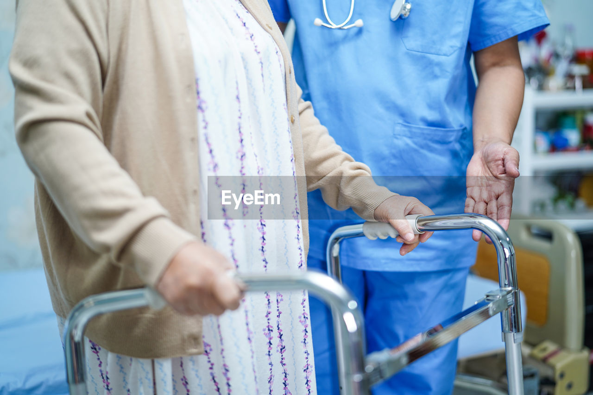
> From the camera, how far is the walker grip located at x=387, y=228?
Approx. 1.43 m.
